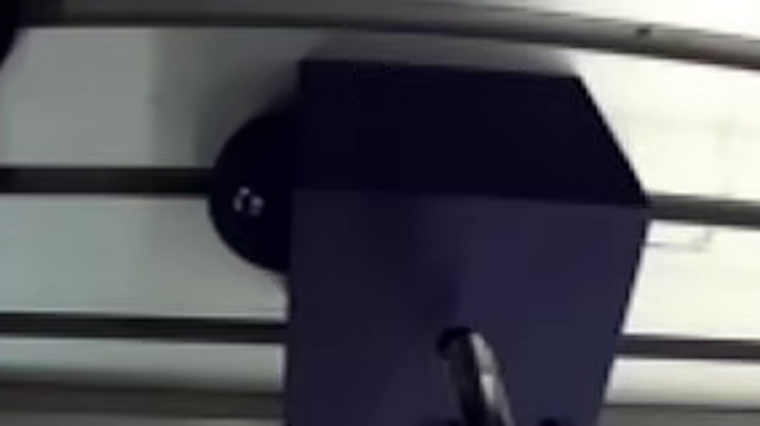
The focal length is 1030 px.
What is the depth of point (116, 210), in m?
0.282
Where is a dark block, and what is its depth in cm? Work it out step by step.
Position in the image: (472, 215)
Edges: (293, 260), (633, 276)
Span in pixels = √((633 − 293)² + (276 − 260)²) = 340 px
True span ≈ 7.2 cm
Distance from the camera = focal length × true span ÷ span in pixels = 1030 × 7.2 ÷ 340 = 21.8 cm
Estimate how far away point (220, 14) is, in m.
0.253
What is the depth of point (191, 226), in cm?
28.6
